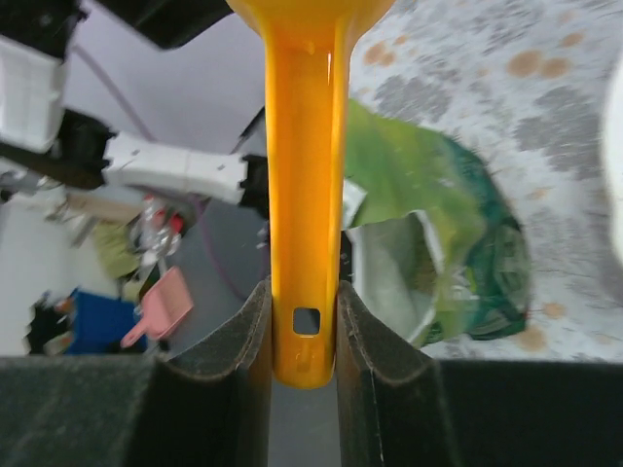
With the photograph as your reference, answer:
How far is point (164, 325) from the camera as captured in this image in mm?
865

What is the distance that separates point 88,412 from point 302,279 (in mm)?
91

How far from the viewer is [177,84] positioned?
2.532ft

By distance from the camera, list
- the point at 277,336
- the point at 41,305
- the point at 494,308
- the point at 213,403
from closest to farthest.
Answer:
the point at 213,403 < the point at 277,336 < the point at 494,308 < the point at 41,305

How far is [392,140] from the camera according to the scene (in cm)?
33.4

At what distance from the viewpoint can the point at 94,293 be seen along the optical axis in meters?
2.436

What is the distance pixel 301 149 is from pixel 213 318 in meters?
0.738

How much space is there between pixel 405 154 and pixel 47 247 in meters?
2.868

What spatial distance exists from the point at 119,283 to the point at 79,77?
2.348m

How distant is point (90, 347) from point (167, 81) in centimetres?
188.8

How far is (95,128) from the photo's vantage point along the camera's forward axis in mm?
524

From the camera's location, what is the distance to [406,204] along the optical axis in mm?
278

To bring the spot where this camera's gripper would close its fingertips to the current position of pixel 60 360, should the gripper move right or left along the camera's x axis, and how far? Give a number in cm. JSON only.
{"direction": "left", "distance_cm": 2.1}

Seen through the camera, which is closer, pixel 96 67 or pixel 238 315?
pixel 238 315

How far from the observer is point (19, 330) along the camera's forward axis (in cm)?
209.1

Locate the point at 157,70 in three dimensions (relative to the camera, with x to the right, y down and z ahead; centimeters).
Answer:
(-30.2, -32.6, 74.0)

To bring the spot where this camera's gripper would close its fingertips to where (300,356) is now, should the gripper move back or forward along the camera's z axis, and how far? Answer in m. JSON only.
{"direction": "back", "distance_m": 0.022}

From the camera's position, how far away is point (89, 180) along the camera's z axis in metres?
0.525

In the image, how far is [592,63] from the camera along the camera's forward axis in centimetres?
44.4

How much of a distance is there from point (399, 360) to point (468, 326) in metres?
0.282

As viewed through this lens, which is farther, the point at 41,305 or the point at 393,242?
the point at 41,305

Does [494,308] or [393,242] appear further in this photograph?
[494,308]

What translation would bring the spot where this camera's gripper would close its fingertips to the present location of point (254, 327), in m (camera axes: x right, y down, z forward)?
(-0.013, 0.003, -0.054)

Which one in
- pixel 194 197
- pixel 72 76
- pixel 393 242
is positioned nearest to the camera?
pixel 393 242

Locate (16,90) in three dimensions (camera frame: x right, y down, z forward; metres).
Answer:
(-0.304, -0.151, 0.389)

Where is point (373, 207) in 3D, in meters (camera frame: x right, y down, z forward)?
(0.043, -0.021, 0.266)

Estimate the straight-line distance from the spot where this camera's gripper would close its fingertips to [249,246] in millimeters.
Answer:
639
